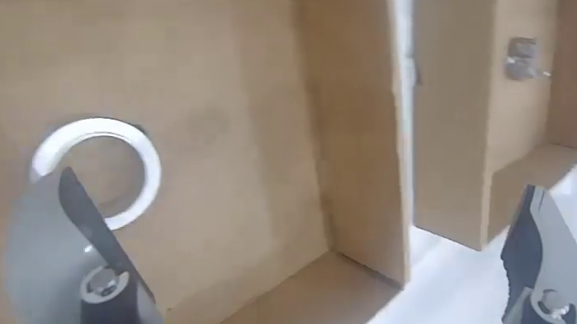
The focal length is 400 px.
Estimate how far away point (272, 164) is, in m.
0.24
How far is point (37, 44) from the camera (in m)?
0.15
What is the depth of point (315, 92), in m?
0.24
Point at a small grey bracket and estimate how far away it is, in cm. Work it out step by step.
Position in the image: (523, 53)
Edges: (527, 38), (527, 79)
Size in the image = 79 - 38 = 41 px
Real size: about 4.3 cm
Depth = focal length * real size / size in the image = 400 * 4.3 / 41 = 42.0 cm
